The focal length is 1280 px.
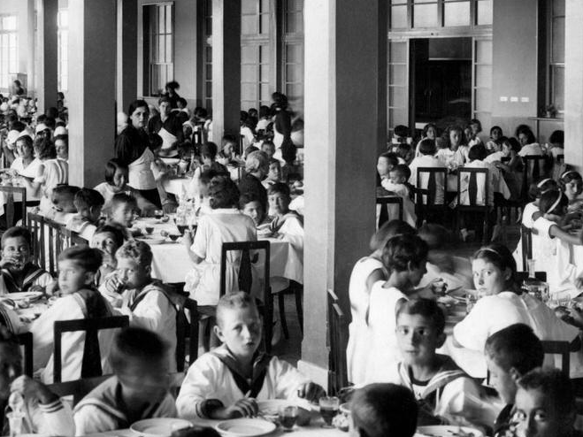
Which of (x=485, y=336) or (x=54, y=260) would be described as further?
(x=54, y=260)

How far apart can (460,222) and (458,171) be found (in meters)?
1.27

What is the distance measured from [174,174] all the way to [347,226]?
4.57 metres

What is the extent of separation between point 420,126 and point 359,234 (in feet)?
38.8

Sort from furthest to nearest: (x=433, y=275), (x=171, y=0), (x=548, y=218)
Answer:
(x=171, y=0) → (x=548, y=218) → (x=433, y=275)

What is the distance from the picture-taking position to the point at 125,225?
7379 millimetres

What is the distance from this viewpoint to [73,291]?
4.92 meters

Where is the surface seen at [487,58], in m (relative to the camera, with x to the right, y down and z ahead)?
(2.67, -2.19, 17.77)

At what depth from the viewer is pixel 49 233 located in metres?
7.44

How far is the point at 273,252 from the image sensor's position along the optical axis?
7777 millimetres

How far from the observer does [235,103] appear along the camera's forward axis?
15709 millimetres

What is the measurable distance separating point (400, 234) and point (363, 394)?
2.21 meters

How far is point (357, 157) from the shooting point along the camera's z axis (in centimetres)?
715

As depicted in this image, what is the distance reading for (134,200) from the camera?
301 inches

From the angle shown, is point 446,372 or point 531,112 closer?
point 446,372

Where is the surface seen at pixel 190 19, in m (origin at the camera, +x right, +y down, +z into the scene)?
(-1.85, -3.65, 23.39)

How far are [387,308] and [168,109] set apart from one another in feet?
38.3

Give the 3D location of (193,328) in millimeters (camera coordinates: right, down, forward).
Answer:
(-408, 458, 5299)

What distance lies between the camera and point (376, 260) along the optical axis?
18.3 feet

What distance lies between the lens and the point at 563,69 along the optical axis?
1658 centimetres

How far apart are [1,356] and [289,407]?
0.89 m

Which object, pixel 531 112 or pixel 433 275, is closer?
pixel 433 275

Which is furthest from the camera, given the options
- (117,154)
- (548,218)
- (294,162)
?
(294,162)
